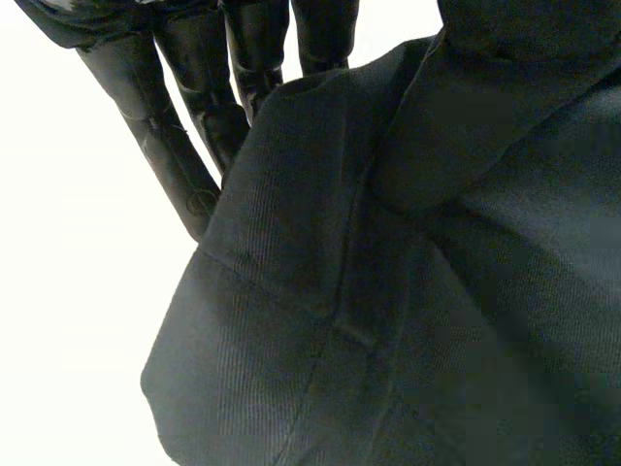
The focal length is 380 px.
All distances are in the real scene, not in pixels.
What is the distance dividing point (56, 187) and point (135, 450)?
0.362 metres

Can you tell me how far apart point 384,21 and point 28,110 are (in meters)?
0.530

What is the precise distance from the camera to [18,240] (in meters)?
0.458

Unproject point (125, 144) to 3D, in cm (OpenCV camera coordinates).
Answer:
(-24.3, -12.0, 49.5)

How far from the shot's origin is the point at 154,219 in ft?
1.673

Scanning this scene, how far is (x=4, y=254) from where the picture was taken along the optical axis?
0.454m

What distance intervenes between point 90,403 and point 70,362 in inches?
2.39

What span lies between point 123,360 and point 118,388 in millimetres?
38

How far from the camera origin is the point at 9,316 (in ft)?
1.501

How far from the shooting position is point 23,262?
46.1 cm

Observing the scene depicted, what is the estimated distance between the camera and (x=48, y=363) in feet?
1.551

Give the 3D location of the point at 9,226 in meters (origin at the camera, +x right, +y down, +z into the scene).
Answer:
(-0.364, -0.011, 0.454)

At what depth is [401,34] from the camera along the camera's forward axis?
62.9 cm

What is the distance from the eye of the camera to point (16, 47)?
1.482 ft

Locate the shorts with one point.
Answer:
[388, 291]
